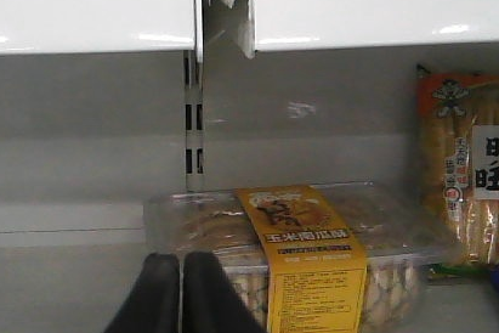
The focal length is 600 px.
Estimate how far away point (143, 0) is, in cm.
24.5
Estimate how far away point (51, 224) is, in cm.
65.8
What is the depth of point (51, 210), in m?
0.653
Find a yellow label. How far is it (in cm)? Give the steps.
Location: (301, 264)
Endpoints: (269, 272), (364, 251)
Apparent size = sqrt((364 - 269)^2 + (272 - 251)^2) = 97 px
Actual size ≈ 7.3 cm
Depth = focal length * actual size / apparent size = 600 * 7.3 / 97 = 45.2 cm
